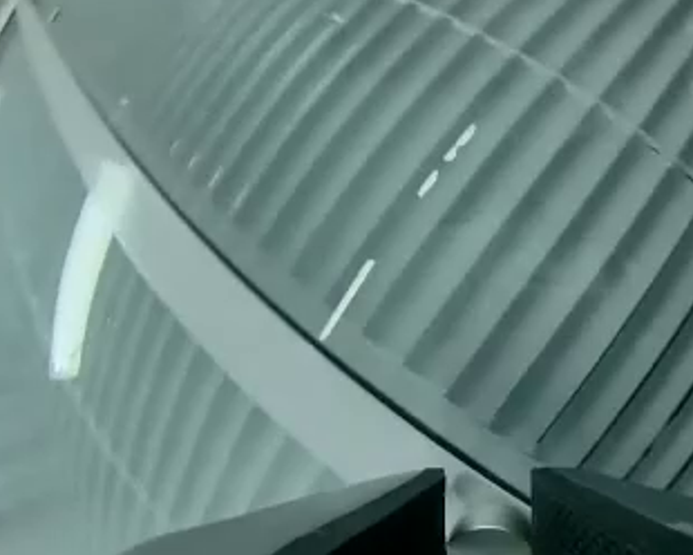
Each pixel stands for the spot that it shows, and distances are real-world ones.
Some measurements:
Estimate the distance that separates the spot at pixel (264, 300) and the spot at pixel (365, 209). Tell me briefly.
It comes to 2.5 inches.
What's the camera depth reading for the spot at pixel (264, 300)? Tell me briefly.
It's 5.3 inches away.
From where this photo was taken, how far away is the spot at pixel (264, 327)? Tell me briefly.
Looks like 5.2 inches.
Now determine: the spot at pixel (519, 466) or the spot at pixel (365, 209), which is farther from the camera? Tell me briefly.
That would be the spot at pixel (365, 209).
